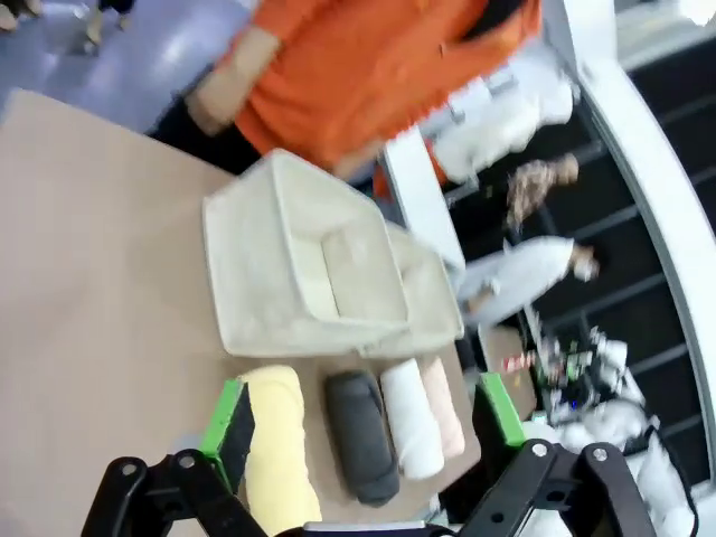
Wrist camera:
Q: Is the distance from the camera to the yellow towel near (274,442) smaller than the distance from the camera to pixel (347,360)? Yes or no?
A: yes
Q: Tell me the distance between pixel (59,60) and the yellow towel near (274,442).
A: I'd say 177.9 cm.
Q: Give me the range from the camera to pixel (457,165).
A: Its depth is about 226.5 cm.
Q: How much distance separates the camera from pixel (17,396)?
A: 24.1 cm or so.
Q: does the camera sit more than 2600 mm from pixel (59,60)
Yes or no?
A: no
